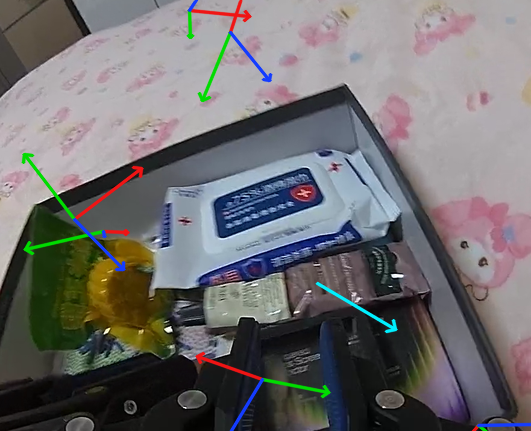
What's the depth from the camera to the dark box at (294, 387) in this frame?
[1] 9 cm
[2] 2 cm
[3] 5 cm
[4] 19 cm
[4] 19 cm

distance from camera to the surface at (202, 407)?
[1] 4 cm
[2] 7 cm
[2] 7 cm

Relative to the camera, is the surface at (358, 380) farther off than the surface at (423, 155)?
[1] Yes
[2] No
[2] No

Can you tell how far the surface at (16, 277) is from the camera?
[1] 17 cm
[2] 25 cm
[2] 25 cm

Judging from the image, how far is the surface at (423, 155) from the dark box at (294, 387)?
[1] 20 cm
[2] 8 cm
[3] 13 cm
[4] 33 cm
[1] 20 cm

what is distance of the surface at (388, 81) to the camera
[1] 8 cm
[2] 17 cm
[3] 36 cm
[3] 36 cm

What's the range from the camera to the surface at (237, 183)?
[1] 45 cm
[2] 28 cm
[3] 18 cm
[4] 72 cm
[2] 28 cm

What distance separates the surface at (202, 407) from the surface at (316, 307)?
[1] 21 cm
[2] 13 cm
[2] 13 cm

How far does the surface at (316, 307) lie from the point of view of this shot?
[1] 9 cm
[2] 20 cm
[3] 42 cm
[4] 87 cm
[2] 20 cm

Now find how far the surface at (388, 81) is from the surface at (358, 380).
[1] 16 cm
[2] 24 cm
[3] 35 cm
[3] 35 cm

